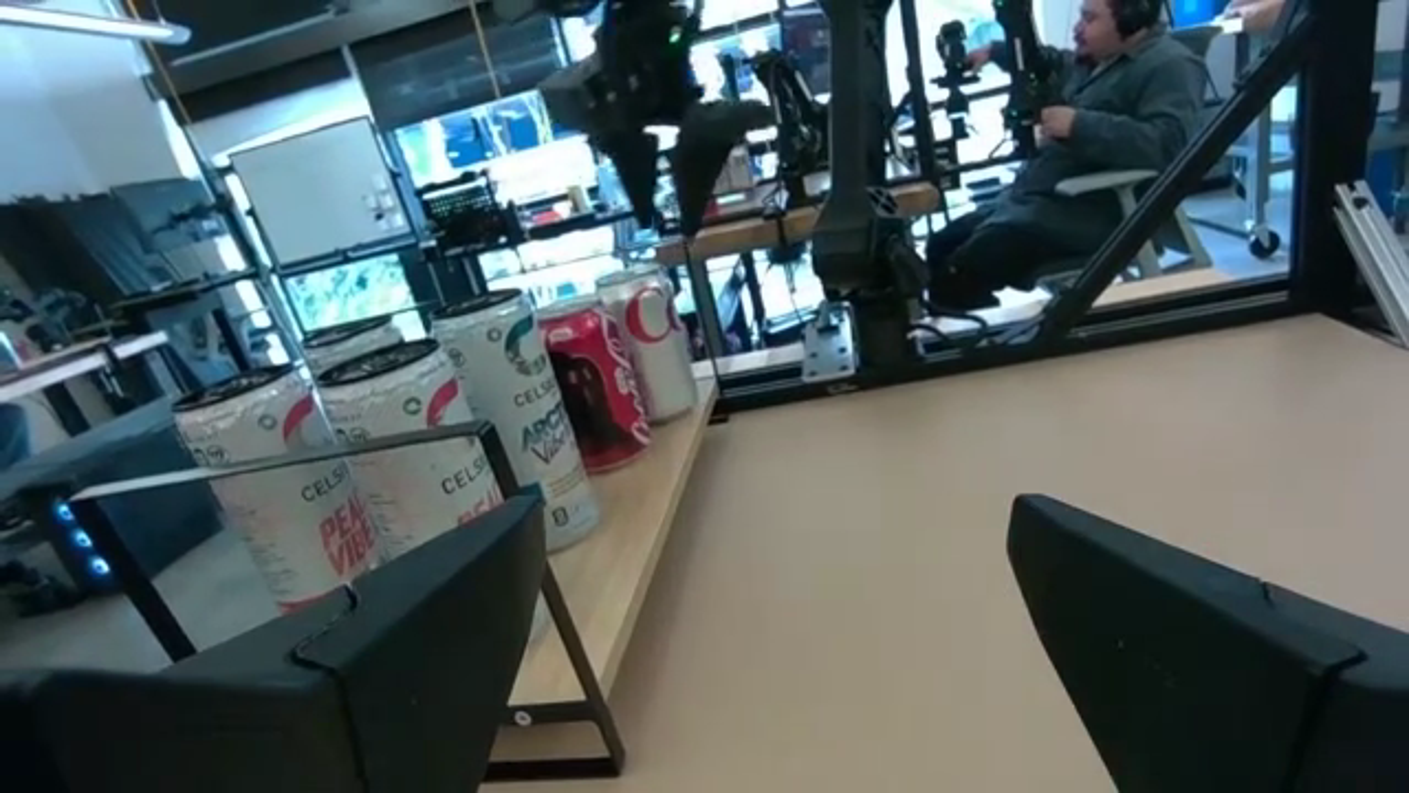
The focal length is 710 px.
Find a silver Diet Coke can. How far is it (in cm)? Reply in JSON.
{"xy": [632, 289], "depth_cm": 54.8}
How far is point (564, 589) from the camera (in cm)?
40.1
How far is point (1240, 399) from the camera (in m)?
0.524
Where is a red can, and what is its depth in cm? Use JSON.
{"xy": [588, 360], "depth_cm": 49.5}
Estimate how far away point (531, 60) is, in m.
4.233
